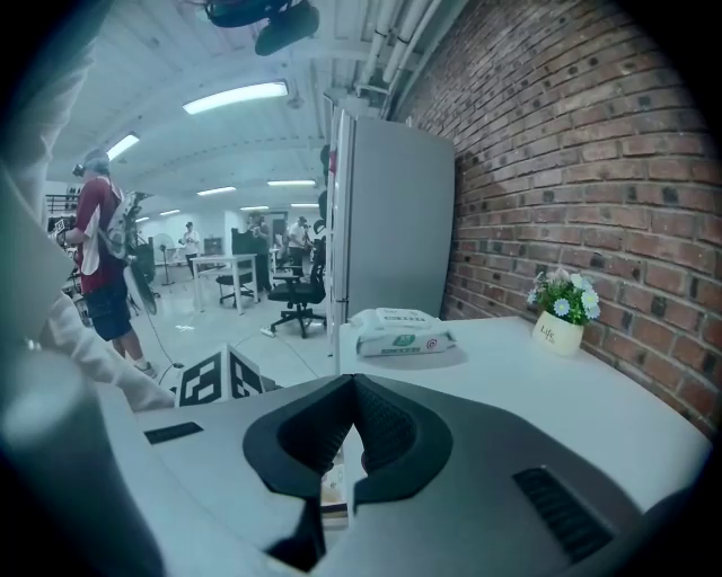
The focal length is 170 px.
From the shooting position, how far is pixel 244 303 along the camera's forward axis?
229.9cm

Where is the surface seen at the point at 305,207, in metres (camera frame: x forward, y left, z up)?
(3.284, 1.140, 1.706)

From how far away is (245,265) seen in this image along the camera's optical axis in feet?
7.112

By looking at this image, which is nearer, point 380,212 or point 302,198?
point 380,212

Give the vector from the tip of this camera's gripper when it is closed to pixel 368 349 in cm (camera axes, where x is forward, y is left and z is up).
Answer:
(15.7, -2.1, -4.5)

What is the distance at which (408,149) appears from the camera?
1.981 ft

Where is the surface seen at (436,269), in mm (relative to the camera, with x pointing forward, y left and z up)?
(767, -363, 91)

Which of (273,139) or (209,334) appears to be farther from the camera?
(273,139)

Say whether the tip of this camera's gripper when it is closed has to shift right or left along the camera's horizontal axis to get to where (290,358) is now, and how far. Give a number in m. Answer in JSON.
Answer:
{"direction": "left", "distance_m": 0.570}

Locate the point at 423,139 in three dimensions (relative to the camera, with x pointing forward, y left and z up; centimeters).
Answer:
(59.6, -29.0, 68.0)

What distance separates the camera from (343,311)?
753 mm

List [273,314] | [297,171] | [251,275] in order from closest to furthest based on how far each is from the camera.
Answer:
[273,314], [251,275], [297,171]

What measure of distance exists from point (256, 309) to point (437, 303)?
2278 mm

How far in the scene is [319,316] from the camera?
1.951m

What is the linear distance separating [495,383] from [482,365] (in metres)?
0.046

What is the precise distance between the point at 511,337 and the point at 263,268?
299.7cm

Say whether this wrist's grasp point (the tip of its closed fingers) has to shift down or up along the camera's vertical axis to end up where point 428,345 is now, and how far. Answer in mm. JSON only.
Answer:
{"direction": "down", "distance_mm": 42}

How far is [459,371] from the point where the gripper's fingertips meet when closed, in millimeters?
230

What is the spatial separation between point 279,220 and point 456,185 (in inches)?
136.77

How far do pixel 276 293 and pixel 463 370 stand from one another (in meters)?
1.626

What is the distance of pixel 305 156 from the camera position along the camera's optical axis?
8.960ft

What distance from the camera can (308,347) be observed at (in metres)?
1.481

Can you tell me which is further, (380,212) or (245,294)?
(245,294)

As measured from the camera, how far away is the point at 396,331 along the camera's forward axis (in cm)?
26.6

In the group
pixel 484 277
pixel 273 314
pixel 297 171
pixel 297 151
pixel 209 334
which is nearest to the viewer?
pixel 484 277

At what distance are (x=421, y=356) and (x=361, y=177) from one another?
67.1 centimetres

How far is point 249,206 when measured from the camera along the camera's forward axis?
10.172ft
